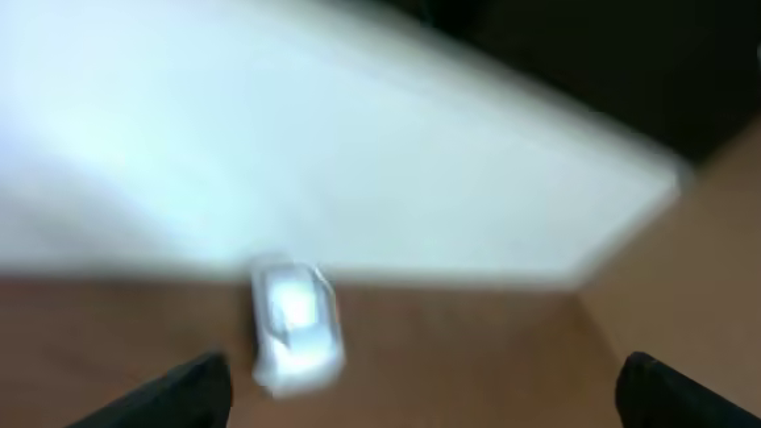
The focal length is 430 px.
Operator: Is the scanner at pixel column 295, row 324 on the gripper's right or left side?
Robot: Left
Operator: Give me the range from the camera to the scanner at pixel column 295, row 324. A rough figure will do. Write numbers in words.
Robot: Twenty inches
